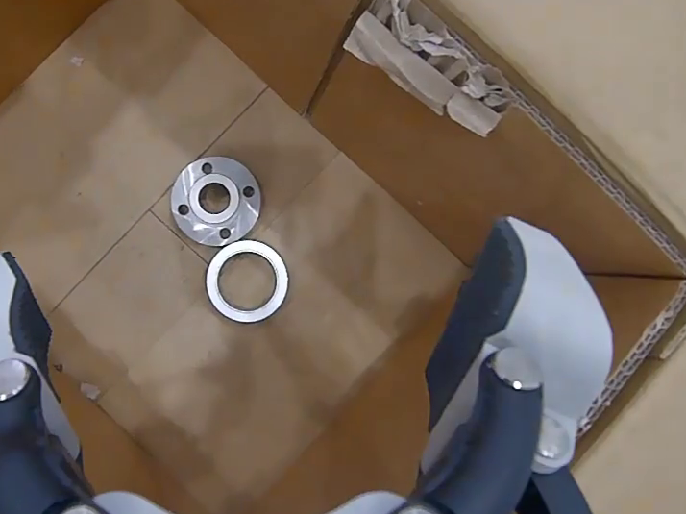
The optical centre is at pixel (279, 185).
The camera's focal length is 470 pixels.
Prompt: Measured from the camera, what are the coordinates of the flanged metal disc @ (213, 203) along x right, y up, z backward? Please use cm.
Response: (-4.0, 0.9, -30.0)

